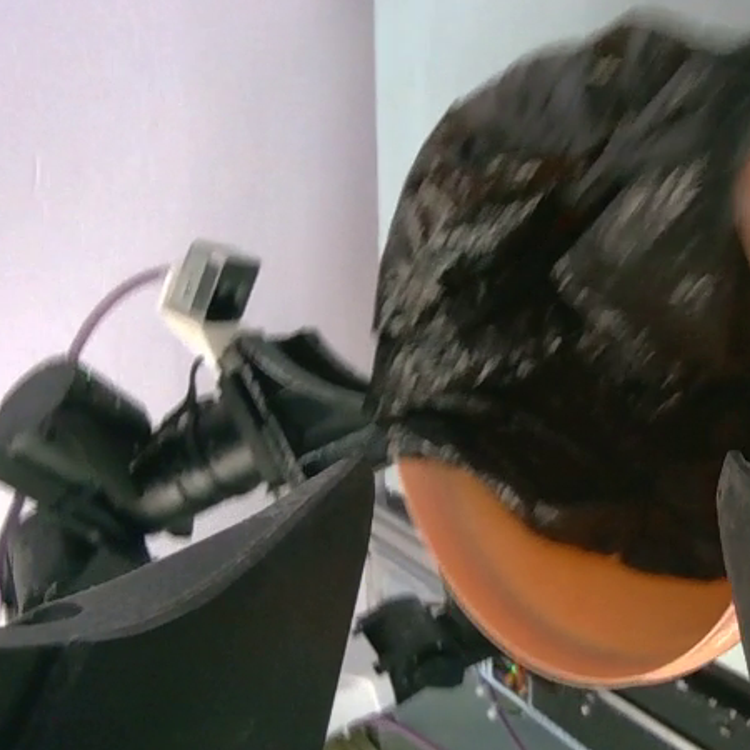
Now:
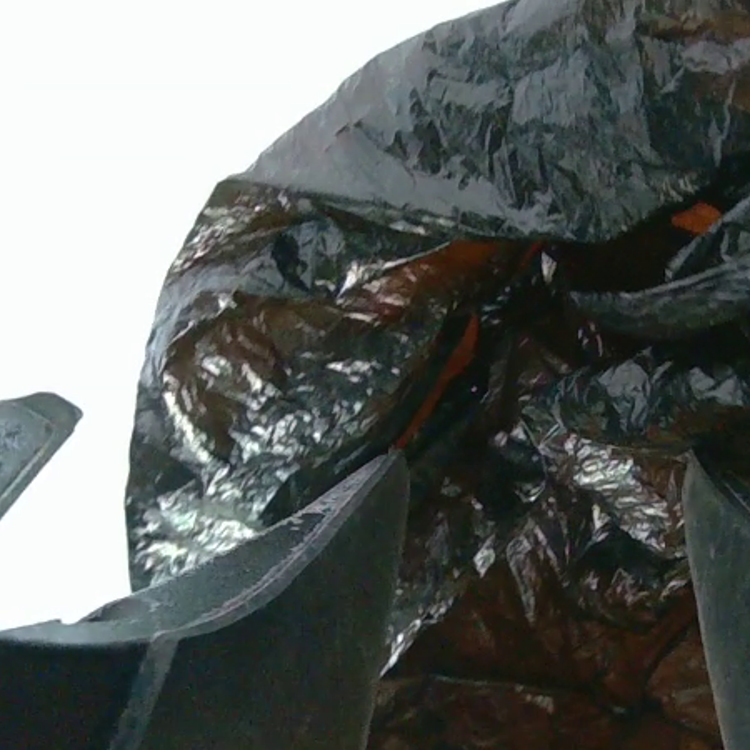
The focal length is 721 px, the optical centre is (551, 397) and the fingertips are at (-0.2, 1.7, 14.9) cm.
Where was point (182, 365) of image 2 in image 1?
[415, 191]
